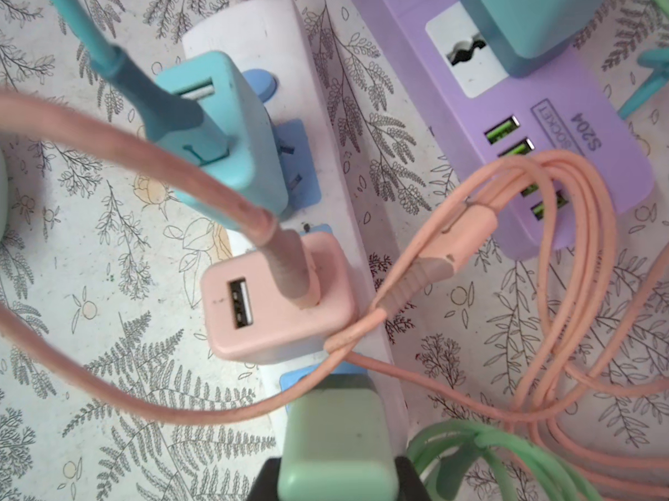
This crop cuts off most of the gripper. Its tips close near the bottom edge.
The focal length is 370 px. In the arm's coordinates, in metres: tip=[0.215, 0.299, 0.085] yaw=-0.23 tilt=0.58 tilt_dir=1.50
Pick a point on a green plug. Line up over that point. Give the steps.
Green plug: pixel (334, 464)
Where the gripper would land: (334, 482)
Offset right in the picture ~ 0.002 m
Offset up in the picture ~ 0.011 m
Picture right, in the arm's axes = (cos(yaw), sin(yaw)) = (cos(-0.23), sin(-0.23)) = (0.974, -0.228)
Picture up, in the arm's axes = (-sin(yaw), cos(yaw)) = (0.228, 0.974)
Move = offset right * picture right + offset up * picture up = 0.002 * (0.974, -0.228) + 0.011 * (0.228, 0.974) = (0.004, 0.010) m
New position = tip + move = (0.215, 0.299) + (0.004, 0.010) = (0.219, 0.309) m
Distance to move = sqrt(0.004**2 + 0.010**2) = 0.011 m
Lined up before moving (within 0.02 m)? 0.011 < 0.02, so yes
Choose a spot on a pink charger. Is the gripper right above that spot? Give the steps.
Pink charger: pixel (273, 315)
Where the gripper would land: (334, 482)
Offset right in the picture ~ -0.015 m
Offset up in the picture ~ 0.040 m
Picture right, in the arm's axes = (cos(yaw), sin(yaw)) = (cos(-0.23), sin(-0.23)) = (0.974, -0.228)
Picture up, in the arm's axes = (-sin(yaw), cos(yaw)) = (0.228, 0.974)
Move = offset right * picture right + offset up * picture up = -0.015 * (0.974, -0.228) + 0.040 * (0.228, 0.974) = (-0.005, 0.042) m
New position = tip + move = (0.215, 0.299) + (-0.005, 0.042) = (0.210, 0.341) m
Distance to move = sqrt((-0.005)**2 + 0.042**2) = 0.042 m
Lined up (within 0.02 m)? 0.042 >= 0.02, so no
